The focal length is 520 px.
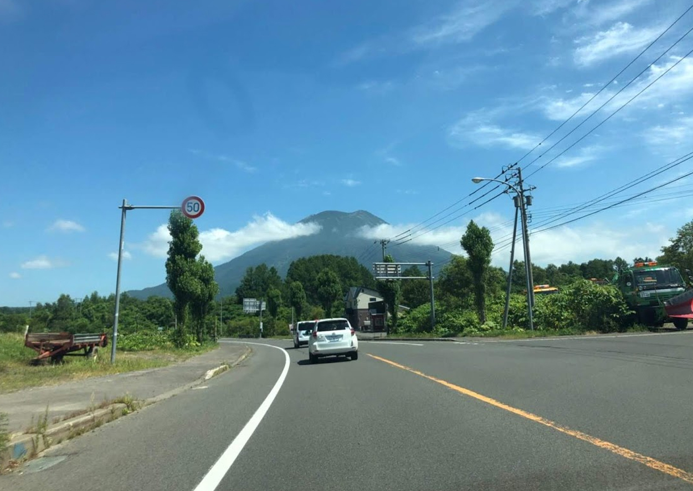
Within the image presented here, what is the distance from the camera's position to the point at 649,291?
2576 cm

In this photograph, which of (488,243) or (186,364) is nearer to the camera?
(186,364)

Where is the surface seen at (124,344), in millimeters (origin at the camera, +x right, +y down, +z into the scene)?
(-13658, 6070, 31973)

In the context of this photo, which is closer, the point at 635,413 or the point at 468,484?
the point at 468,484

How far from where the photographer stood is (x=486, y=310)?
42312 mm

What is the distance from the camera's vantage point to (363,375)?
14303mm

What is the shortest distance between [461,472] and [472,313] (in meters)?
38.7

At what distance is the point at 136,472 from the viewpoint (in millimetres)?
5810

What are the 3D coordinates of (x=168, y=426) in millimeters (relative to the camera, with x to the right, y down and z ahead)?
(-2899, 2955, 8476)

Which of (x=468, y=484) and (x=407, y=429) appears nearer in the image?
(x=468, y=484)

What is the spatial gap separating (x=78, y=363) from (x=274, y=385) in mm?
9456

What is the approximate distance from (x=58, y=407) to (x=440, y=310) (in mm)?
43083

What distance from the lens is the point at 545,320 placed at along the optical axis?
33.8 meters

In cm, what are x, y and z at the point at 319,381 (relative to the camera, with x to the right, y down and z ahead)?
(-70, 359, 1374)

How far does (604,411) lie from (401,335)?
43374 millimetres

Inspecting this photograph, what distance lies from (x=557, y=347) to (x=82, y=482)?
60.6ft

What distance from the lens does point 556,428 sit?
6.78m

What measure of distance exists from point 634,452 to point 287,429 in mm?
4532

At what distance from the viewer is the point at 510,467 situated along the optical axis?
5.25m

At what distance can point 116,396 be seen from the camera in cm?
1136

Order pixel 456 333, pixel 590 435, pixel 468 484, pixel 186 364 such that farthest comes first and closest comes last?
pixel 456 333 → pixel 186 364 → pixel 590 435 → pixel 468 484

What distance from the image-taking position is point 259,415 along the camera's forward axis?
902cm

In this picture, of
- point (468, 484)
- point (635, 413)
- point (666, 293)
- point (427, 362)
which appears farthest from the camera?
point (666, 293)
